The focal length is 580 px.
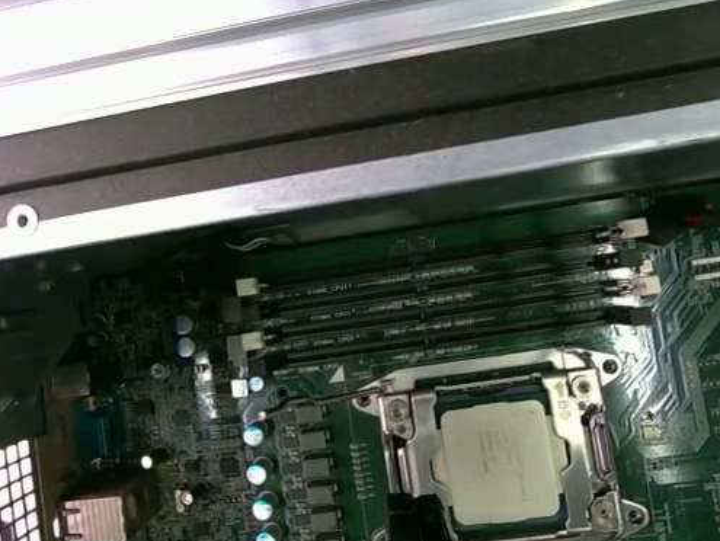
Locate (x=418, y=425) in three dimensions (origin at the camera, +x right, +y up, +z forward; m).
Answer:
(0.021, -0.057, 0.218)

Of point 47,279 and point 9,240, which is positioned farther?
point 47,279

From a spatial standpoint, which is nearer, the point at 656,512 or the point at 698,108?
the point at 698,108

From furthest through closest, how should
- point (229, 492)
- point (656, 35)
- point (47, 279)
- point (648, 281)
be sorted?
1. point (229, 492)
2. point (648, 281)
3. point (47, 279)
4. point (656, 35)

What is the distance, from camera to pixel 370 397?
0.743 feet

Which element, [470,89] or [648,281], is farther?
[648,281]

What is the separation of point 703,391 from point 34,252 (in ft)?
0.74

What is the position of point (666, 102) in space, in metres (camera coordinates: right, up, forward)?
(0.041, 0.022, 0.078)

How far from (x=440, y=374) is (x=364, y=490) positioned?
54 mm

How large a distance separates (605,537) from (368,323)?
4.57 inches

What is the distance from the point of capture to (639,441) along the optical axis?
220mm

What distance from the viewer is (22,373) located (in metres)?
0.17

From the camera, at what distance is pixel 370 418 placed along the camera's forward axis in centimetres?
22.7

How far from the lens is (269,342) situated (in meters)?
0.23

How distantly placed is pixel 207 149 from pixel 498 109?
0.04m

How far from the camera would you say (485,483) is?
0.22 m

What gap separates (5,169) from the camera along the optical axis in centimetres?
8.6

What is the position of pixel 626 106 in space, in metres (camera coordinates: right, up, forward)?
(0.036, 0.022, 0.079)

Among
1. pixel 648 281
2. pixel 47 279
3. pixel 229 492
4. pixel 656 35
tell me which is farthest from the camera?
pixel 229 492

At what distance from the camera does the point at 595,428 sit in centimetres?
21.5

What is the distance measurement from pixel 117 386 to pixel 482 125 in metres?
0.20

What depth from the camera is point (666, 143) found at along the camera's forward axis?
78 mm

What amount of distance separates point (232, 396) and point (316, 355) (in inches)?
1.49
